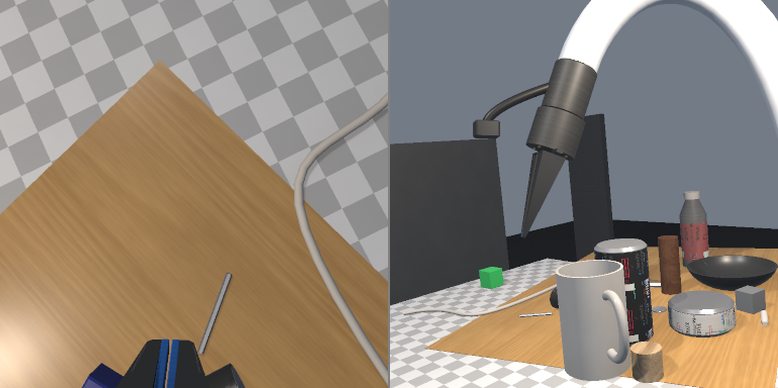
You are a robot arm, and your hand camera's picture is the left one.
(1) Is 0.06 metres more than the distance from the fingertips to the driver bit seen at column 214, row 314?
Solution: no
